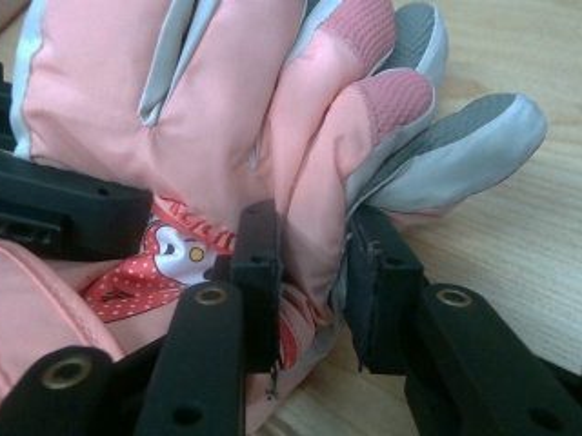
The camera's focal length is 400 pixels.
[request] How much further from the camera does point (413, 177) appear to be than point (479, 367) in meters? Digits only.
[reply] 0.035
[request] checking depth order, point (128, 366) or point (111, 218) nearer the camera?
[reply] point (128, 366)
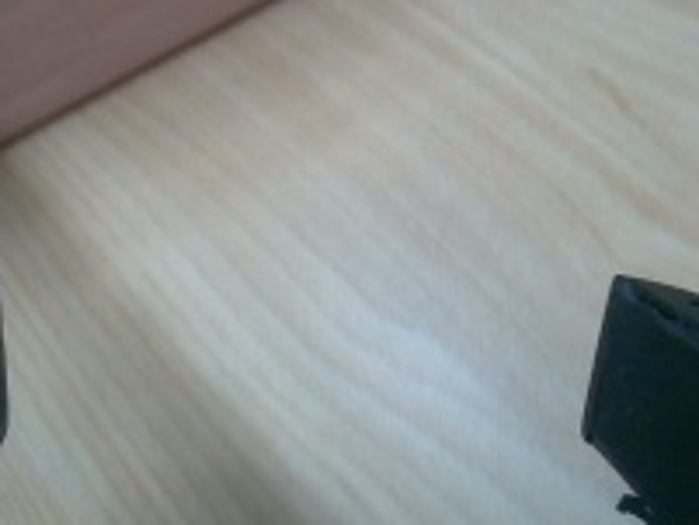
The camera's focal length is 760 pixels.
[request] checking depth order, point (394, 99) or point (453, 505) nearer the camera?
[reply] point (453, 505)
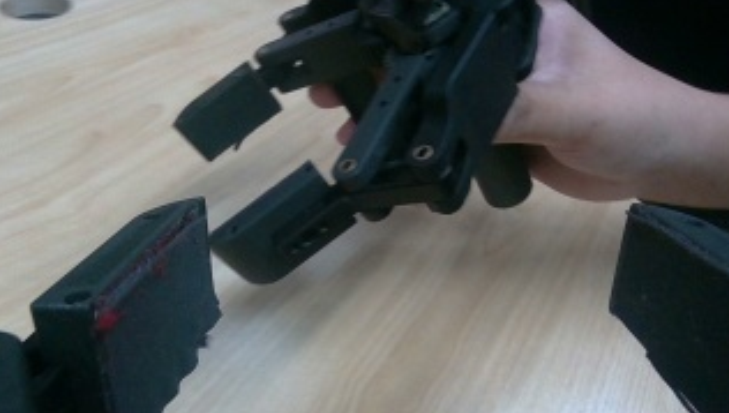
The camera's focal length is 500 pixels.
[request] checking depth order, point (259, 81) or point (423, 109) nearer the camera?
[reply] point (423, 109)
